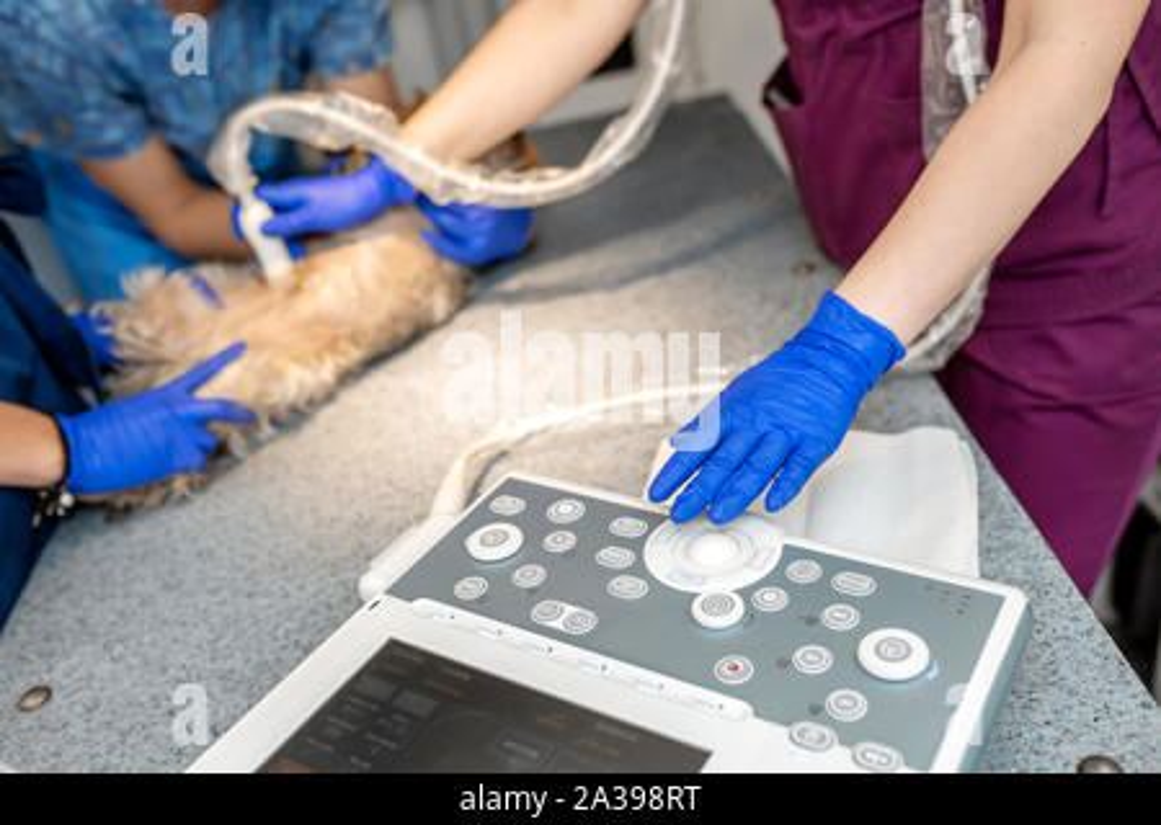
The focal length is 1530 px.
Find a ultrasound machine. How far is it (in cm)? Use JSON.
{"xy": [643, 653], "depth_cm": 84.0}
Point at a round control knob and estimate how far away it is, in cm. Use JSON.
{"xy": [713, 553], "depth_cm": 89.3}
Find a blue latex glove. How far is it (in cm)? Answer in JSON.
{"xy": [780, 418], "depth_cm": 99.0}
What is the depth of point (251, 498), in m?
1.160
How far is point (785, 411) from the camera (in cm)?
99.1
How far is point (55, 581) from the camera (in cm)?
110.5
